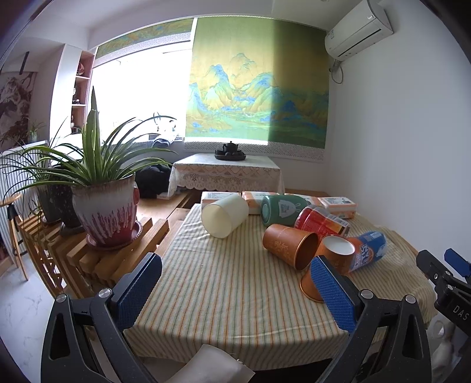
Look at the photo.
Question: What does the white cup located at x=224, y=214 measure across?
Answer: Around 6.9 centimeters

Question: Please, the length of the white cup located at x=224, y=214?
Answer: Around 11.0 centimeters

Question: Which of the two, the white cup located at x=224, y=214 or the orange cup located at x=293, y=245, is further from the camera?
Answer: The white cup

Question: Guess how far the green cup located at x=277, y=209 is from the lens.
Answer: Around 40.1 centimeters

